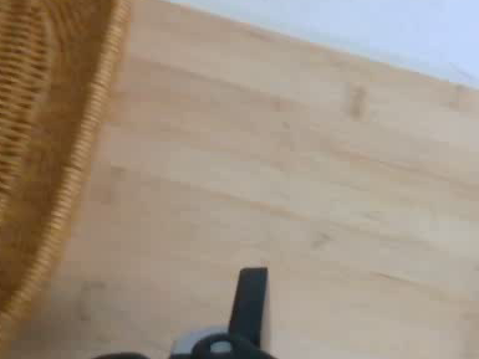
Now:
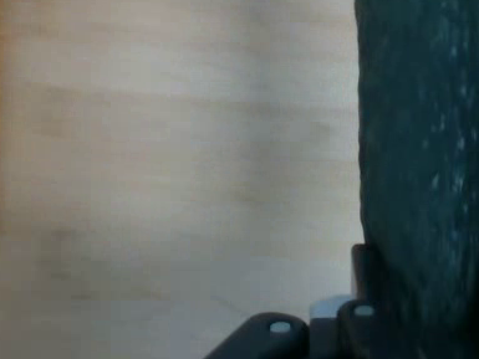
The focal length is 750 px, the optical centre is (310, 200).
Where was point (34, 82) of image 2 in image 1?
[104, 159]
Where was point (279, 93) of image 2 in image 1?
[297, 205]
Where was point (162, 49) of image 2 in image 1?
[211, 152]
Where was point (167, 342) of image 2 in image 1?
out of view
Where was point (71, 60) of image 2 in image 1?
[138, 147]
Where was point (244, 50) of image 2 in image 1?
[275, 166]
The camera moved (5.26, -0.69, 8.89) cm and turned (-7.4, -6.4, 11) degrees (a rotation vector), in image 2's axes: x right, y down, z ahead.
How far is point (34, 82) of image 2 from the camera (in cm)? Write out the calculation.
In image 1: (104, 159)
Lens distortion: small
Corrected for the turn = (104, 159) rotated by (7.4, 6.4, -11) degrees = (176, 95)
Shift in x = 176 − 34 = 142 px
Pixels from centre = 176 − 310 = -134 px
Depth = (focal length × move right − pixels from centre × move ahead) / shift = (750 × 5.26 − (-134) × 8.89) / 142 = (3945 − (-1191.26)) / 142 = 5136.26 / 142 = 36.2 cm
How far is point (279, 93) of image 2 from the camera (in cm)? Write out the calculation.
In image 1: (297, 205)
Lens distortion: small
Corrected for the turn = (297, 205) rotated by (7.4, 6.4, -11) degrees = (373, 102)
Shift in x = 373 − 279 = 94 px
Pixels from centre = 373 − 310 = 63 px
Depth = (focal length × move right − pixels from centre × move ahead) / shift = (750 × 5.26 − 63 × 8.89) / 94 = (3945 − 560.07) / 94 = 3384.93 / 94 = 36.0 cm
